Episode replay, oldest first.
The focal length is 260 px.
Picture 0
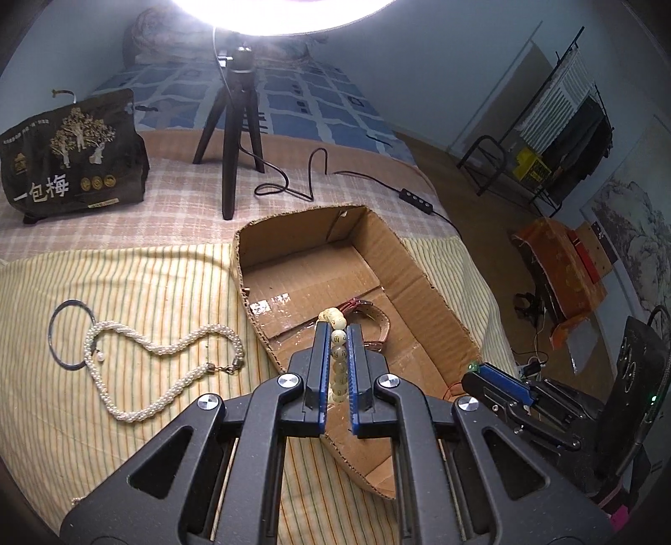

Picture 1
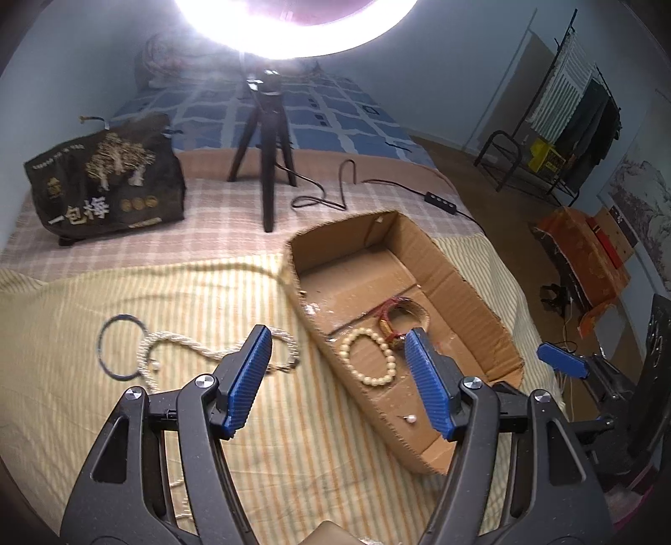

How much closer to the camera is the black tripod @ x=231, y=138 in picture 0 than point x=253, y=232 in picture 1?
7.5 centimetres

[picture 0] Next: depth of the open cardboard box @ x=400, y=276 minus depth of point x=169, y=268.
6.5 centimetres

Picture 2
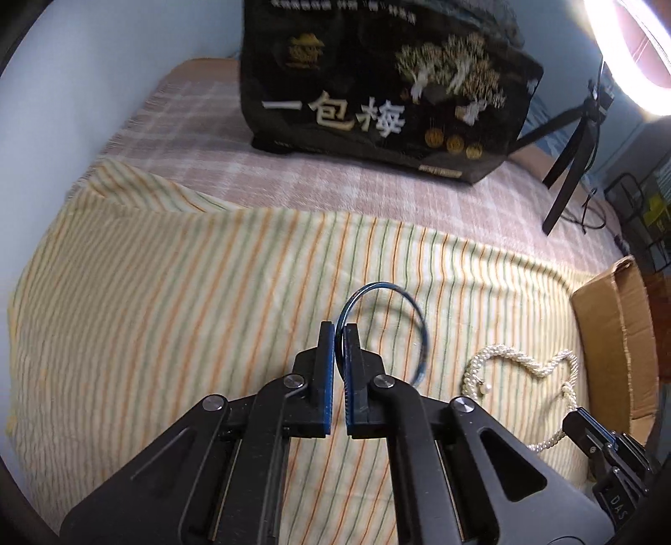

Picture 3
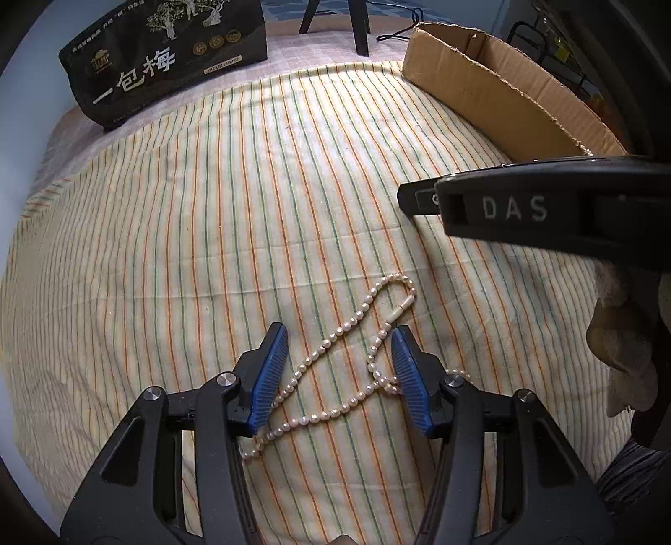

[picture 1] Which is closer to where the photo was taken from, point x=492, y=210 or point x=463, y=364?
point x=463, y=364

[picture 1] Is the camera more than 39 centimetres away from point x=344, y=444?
no

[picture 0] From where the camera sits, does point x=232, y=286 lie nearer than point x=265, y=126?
yes

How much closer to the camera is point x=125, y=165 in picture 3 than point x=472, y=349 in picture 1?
11.9 centimetres

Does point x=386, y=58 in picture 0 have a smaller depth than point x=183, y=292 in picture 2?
no

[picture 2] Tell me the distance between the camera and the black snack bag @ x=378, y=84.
15.5 centimetres

